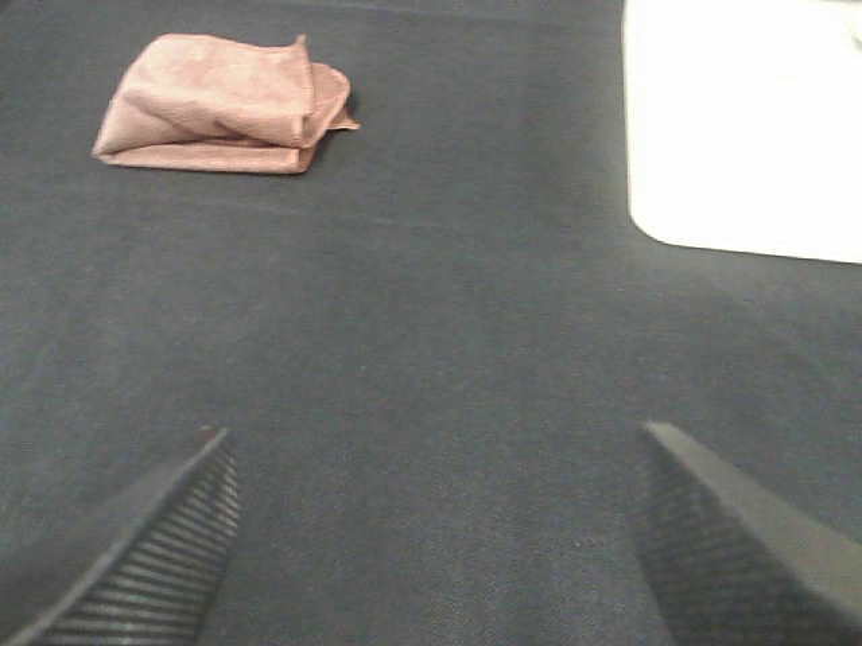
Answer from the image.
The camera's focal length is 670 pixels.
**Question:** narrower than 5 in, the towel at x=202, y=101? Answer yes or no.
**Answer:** No.

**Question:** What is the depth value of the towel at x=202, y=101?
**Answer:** It's roughly 51.9 cm from the lens.

